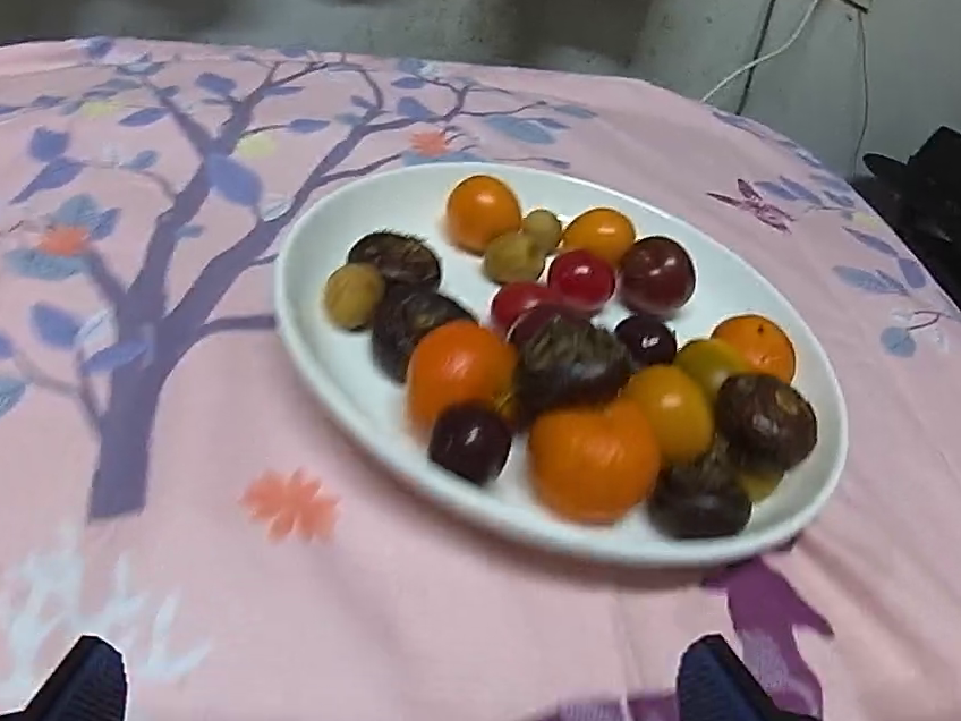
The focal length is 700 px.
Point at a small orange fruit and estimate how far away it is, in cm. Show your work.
Position in the image: (462, 359)
Endpoints: (407, 389), (511, 348)
Span in the image = sqrt((511 - 407)^2 + (389 - 348)^2) = 112 px
Real span ≈ 3.8 cm
Depth = focal length * real span / span in the image = 700 * 3.8 / 112 = 23.8 cm
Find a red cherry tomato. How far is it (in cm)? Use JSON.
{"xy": [581, 278], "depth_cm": 30.7}
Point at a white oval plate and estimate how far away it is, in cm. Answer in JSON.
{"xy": [406, 201], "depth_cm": 34.3}
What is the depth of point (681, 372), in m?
0.249
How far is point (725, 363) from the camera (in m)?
0.261
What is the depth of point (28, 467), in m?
0.227
